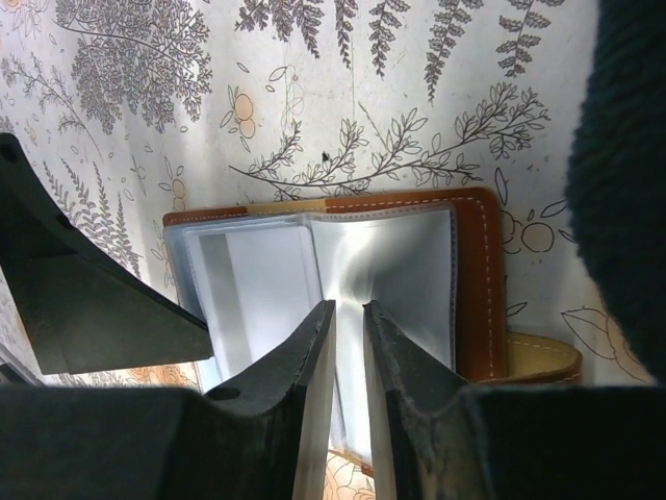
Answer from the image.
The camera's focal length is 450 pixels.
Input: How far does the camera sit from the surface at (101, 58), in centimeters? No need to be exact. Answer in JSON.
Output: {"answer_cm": 23}
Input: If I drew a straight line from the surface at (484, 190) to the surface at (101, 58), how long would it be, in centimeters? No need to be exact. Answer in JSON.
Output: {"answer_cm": 20}
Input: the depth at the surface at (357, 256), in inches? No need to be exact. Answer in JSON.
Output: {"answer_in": 6}
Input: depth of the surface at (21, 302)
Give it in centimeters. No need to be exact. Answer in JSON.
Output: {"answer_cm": 18}
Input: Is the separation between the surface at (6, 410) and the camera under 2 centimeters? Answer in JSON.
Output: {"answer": false}
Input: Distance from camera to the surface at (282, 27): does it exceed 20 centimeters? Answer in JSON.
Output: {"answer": false}
